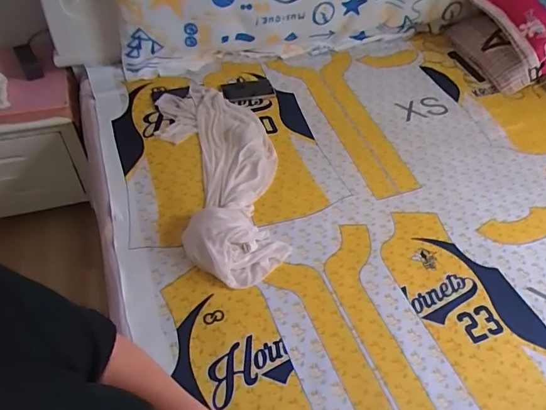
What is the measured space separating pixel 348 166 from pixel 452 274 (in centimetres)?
39.3

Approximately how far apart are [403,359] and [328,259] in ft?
0.86

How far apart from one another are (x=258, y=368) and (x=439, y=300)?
427mm

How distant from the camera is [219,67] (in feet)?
4.71

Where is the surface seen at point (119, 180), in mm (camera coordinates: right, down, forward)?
(-409, -65, 1110)

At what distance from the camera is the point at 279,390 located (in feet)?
2.53

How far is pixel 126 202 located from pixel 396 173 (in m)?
0.73

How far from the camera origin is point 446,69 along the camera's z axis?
1.47 meters

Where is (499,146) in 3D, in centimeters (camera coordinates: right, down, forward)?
(68.4, -17.8, 125.6)

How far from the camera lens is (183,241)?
0.95 meters

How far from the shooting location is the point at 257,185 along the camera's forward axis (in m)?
1.07

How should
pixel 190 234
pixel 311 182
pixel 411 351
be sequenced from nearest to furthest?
1. pixel 411 351
2. pixel 190 234
3. pixel 311 182

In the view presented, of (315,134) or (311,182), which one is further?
(315,134)

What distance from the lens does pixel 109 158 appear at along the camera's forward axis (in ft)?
3.92

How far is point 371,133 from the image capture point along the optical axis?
1.24 m

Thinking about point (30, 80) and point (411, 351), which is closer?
point (411, 351)

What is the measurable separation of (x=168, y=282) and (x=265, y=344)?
25.8 centimetres

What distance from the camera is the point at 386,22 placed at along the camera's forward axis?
1504mm

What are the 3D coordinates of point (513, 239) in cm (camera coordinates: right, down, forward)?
(60.3, 8.8, 104.5)

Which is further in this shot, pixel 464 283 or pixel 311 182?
pixel 311 182

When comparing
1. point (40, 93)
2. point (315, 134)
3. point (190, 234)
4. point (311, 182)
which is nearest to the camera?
point (190, 234)

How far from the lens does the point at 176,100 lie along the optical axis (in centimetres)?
126.6

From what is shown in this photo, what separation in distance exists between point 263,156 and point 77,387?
0.88 metres
